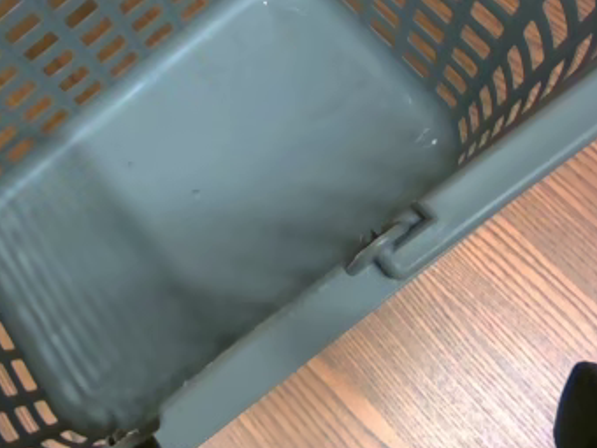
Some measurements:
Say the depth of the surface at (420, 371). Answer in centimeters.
Close to 42.3cm.
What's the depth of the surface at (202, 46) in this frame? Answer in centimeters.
The camera is 46.3cm from the surface at (202, 46).
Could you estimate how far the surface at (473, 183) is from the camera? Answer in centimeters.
It's about 16.7cm away.
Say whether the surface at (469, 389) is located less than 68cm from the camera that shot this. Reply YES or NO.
YES.
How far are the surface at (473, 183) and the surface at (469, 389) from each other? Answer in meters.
Roughly 0.289m.
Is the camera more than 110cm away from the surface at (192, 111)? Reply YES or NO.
NO.
